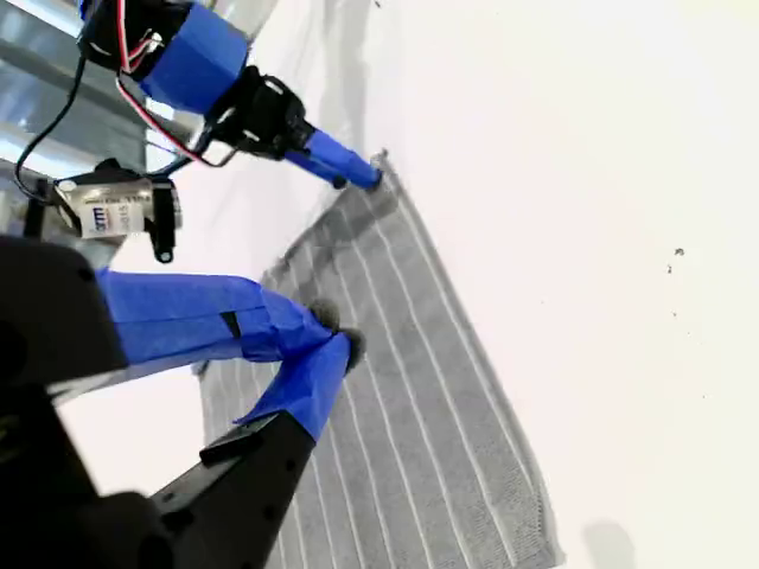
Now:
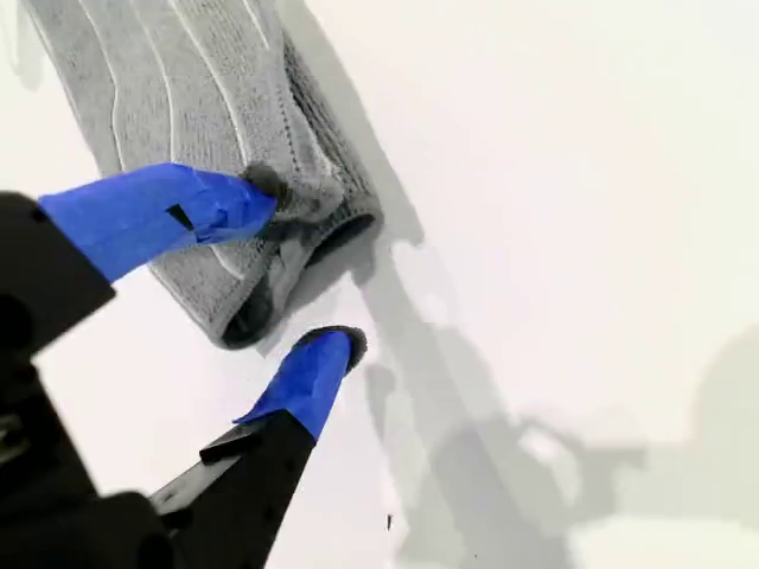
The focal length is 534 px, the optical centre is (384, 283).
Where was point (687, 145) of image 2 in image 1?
[607, 380]
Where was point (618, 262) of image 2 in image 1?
[575, 438]
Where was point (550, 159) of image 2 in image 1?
[542, 378]
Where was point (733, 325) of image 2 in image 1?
[631, 478]
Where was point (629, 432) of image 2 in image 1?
[579, 542]
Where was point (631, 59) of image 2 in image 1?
[581, 335]
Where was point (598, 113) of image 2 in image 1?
[566, 358]
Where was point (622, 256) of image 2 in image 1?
[577, 435]
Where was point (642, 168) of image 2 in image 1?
[586, 389]
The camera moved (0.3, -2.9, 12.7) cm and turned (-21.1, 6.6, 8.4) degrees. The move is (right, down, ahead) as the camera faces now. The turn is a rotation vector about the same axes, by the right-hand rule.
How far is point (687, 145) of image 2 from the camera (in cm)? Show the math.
Same point in image 1: (607, 380)
Lens distortion: small
With the camera's turn undone = (607, 380) rotated by (21.1, -6.6, -8.4) degrees = (537, 153)
Shift in x = 537 - 687 = -150 px
Pixels from centre = 537 - 384 = 153 px
Depth = (focal length * move right - pixels from centre * move ahead) / shift = (534 * 0.3 - 153 * 12.7) / (-150) = (160.2 - 1943.1) / (-150) = -1782.9 / (-150) = 11.9 cm
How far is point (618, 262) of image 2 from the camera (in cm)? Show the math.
Same point in image 1: (575, 438)
Lens distortion: small
With the camera's turn undone = (575, 438) rotated by (21.1, -6.6, -8.4) degrees = (509, 213)
Shift in x = 509 - 618 = -109 px
Pixels from centre = 509 - 384 = 125 px
Depth = (focal length * move right - pixels from centre * move ahead) / shift = (534 * 0.3 - 125 * 12.7) / (-109) = (160.2 - 1587.5) / (-109) = -1427.3 / (-109) = 13.1 cm
